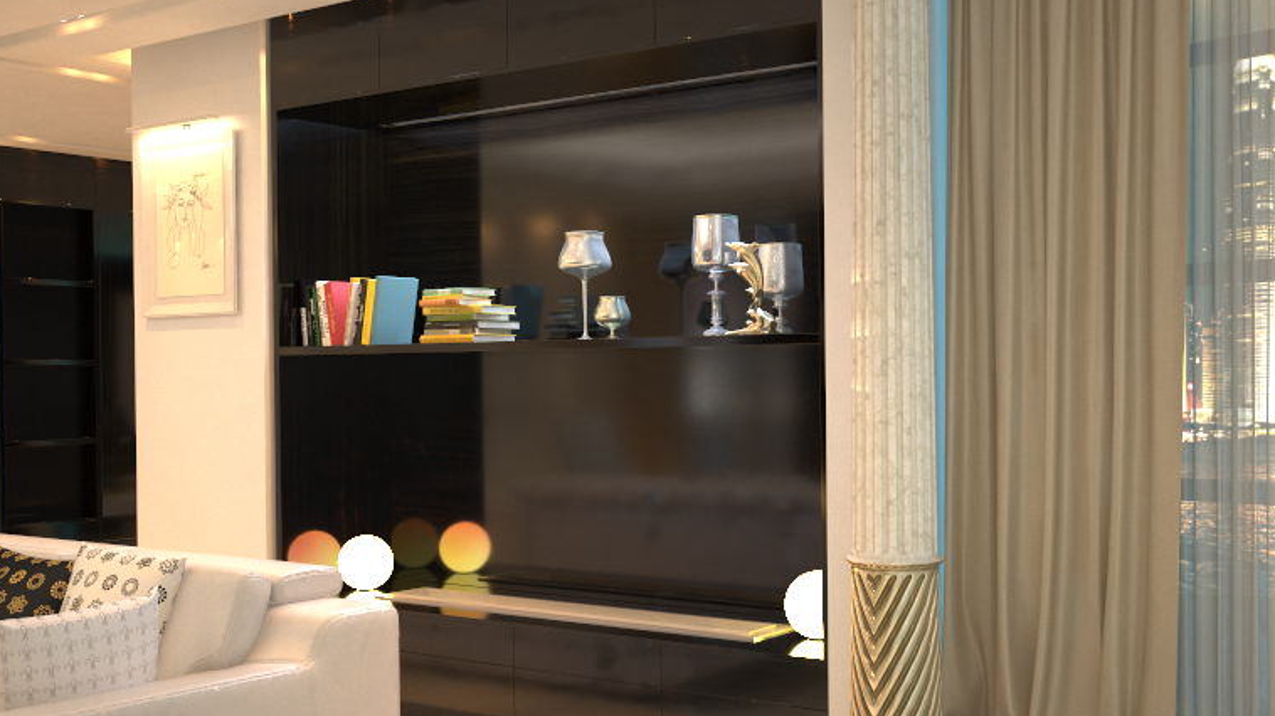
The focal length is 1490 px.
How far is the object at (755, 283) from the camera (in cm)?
465.4
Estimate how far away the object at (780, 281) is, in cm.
488.2
